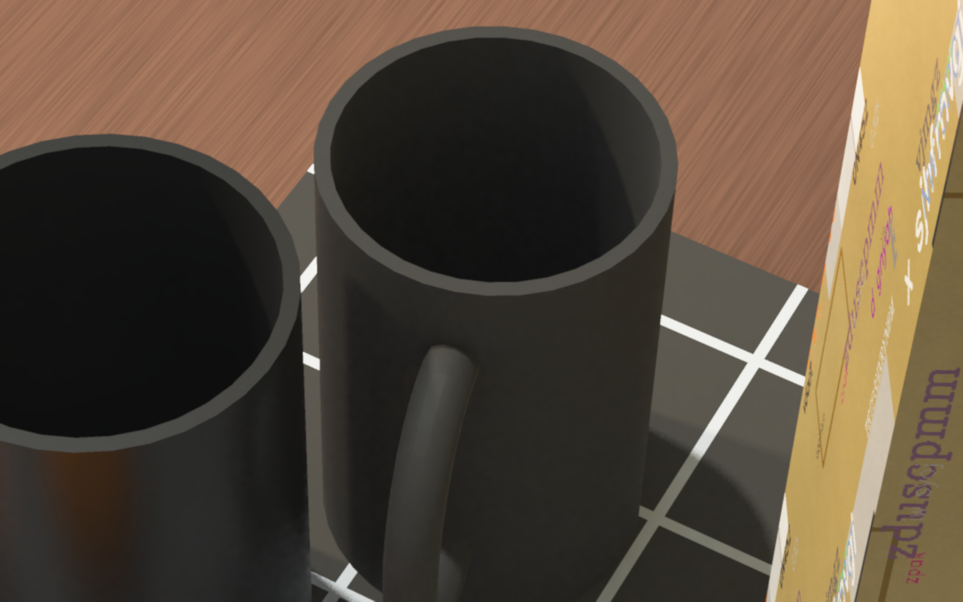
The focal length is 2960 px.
I need to know if the mug at (481, 358) is closer than 20 centimetres to the camera.
No
please estimate depth for pixel (378, 94)
55.3 centimetres
Am I right that pixel (672, 112) is closer to the camera than pixel (387, 347), or not?
No
camera to pixel (315, 507) distance pls
61.1 centimetres
At what distance from the camera does pixel (65, 369) appear?
57.1 centimetres
Camera distance of pixel (590, 445)?
55.8 centimetres
Distance of pixel (672, 112) relative to the mug at (481, 358)?
17.1 centimetres
